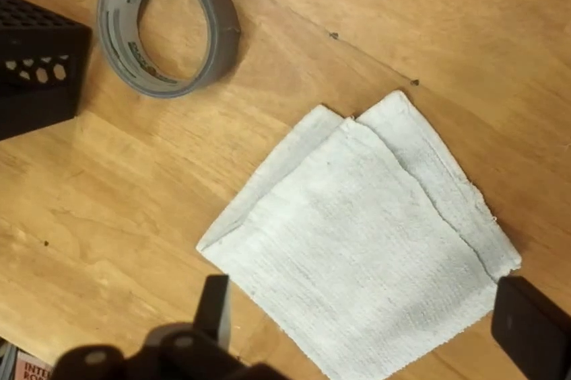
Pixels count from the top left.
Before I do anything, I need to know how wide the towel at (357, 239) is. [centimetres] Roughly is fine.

21 centimetres.

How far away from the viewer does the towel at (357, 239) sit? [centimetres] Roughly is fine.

40 centimetres.

